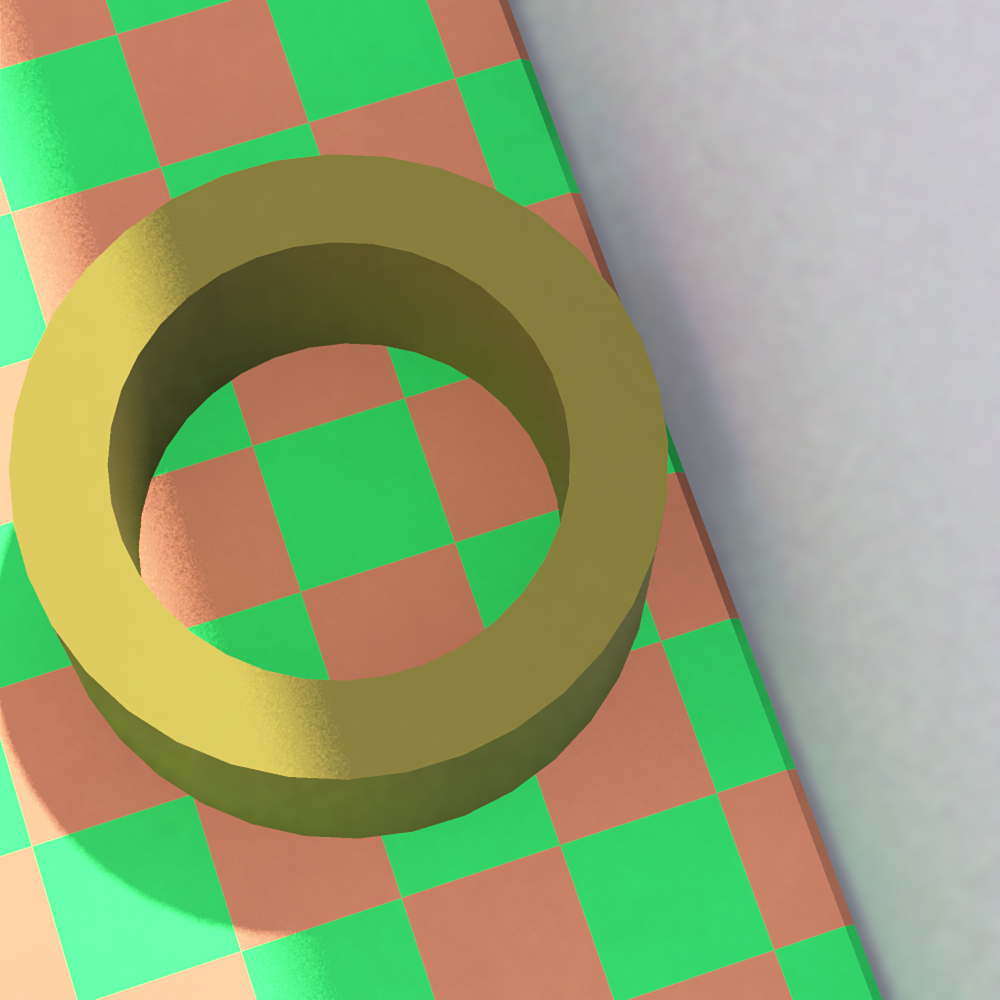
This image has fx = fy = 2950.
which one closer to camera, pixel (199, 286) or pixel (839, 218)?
pixel (839, 218)
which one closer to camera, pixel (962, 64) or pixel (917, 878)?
pixel (962, 64)
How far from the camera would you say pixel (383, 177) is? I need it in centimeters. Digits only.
49.9
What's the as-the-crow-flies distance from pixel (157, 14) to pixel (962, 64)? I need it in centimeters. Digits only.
28.2
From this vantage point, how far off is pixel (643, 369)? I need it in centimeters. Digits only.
48.9
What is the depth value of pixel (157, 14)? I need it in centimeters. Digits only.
56.1
